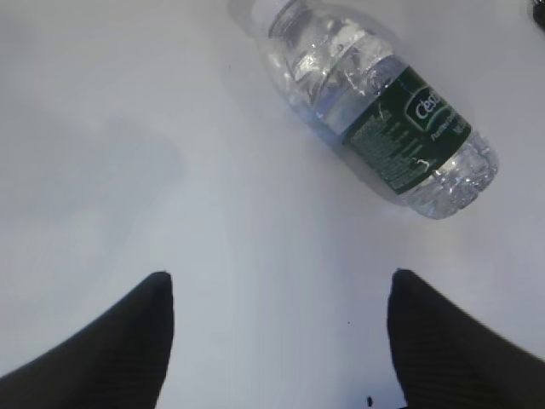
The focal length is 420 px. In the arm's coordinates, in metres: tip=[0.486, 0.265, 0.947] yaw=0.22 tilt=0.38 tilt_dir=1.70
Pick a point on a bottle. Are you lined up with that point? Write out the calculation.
Bottle: at (332, 67)
Spot straight below the gripper: (267, 238)
Offset right in the picture ≈ 0.037 m
Offset up in the picture ≈ 0.106 m
Picture right, in the arm's axes = (cos(yaw), sin(yaw)) = (cos(0.22), sin(0.22)) = (0.976, 0.218)
Picture up, in the arm's axes = (-sin(yaw), cos(yaw)) = (-0.218, 0.976)
Move = offset right × picture right + offset up × picture up = 0.037 × (0.976, 0.218) + 0.106 × (-0.218, 0.976) = (0.013, 0.112) m
Goal = tip + move = (0.486, 0.265) + (0.013, 0.112) = (0.499, 0.377) m
Distance to move = √(0.013² + 0.112²) = 0.113 m
Lined up (within 0.02 m)? 0.113 ≥ 0.02, so no
